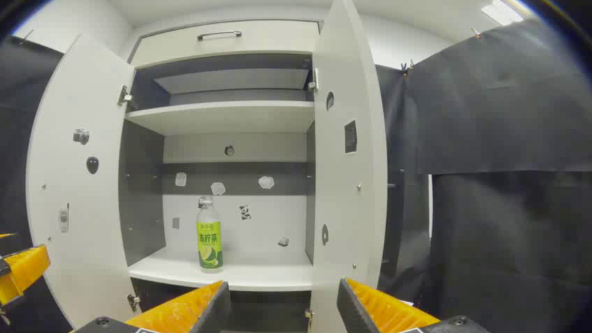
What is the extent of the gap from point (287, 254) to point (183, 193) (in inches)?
15.82

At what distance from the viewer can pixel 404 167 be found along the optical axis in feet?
3.479

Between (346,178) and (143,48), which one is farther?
(143,48)

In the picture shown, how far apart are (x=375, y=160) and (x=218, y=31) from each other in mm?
585

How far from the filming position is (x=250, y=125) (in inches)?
24.93

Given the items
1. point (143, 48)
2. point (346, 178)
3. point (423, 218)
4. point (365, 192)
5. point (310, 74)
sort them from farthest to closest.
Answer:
1. point (423, 218)
2. point (310, 74)
3. point (143, 48)
4. point (346, 178)
5. point (365, 192)

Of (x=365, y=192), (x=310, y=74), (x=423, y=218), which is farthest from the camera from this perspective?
(x=423, y=218)

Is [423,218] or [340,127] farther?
[423,218]

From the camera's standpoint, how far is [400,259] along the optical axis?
0.983 meters

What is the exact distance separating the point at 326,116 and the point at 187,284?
50.7 centimetres

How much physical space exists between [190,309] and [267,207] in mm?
594

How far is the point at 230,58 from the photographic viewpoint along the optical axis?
0.532 m

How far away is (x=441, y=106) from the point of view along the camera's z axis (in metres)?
0.887

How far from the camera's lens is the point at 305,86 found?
0.757m

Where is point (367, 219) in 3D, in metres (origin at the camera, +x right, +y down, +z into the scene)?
(0.073, 0.058, 0.214)

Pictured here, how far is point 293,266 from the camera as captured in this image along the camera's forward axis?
21.54 inches

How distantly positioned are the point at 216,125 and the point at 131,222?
388 mm

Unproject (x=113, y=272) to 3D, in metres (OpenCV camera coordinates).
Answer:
(-0.410, 0.253, 0.326)

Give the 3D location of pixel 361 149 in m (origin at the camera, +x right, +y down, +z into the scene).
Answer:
(0.071, -0.022, 0.239)

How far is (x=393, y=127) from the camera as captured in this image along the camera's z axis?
1087 millimetres

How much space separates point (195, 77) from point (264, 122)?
0.293m

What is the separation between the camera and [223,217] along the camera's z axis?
2.160ft

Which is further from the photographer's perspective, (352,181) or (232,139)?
(232,139)
